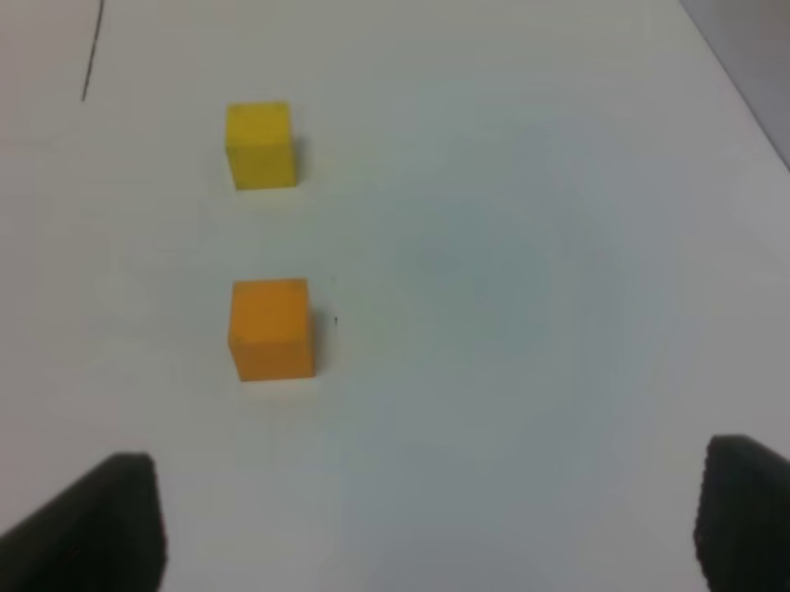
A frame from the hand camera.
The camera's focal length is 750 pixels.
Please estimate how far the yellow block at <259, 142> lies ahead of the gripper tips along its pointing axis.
0.38 m
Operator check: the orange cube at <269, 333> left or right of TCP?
Left
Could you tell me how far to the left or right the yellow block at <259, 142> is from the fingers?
Left: 0.08 m
